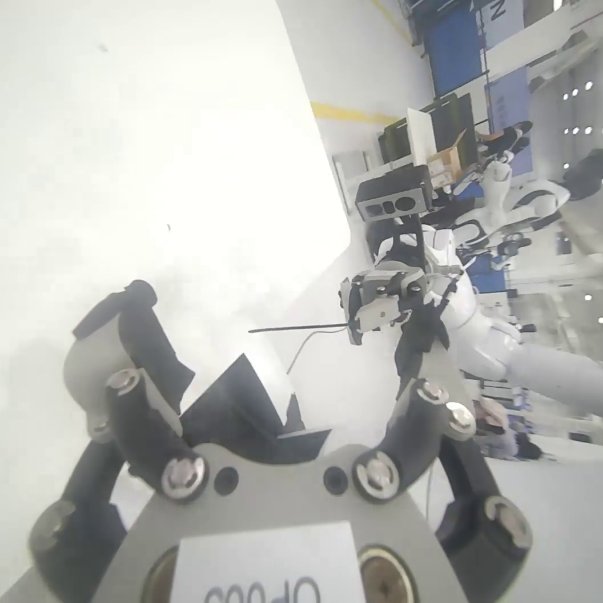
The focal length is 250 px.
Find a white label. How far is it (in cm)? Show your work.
Position in the image: (310, 564)
Opposite edges: (177, 562), (357, 562)
Size in pixels = 357 - 177 = 180 px
True size: about 3.4 cm
Distance = focal length * true size / size in pixels = 250 * 3.4 / 180 = 4.7 cm
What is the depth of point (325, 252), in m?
0.62
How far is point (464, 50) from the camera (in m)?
4.91
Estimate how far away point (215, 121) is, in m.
0.41
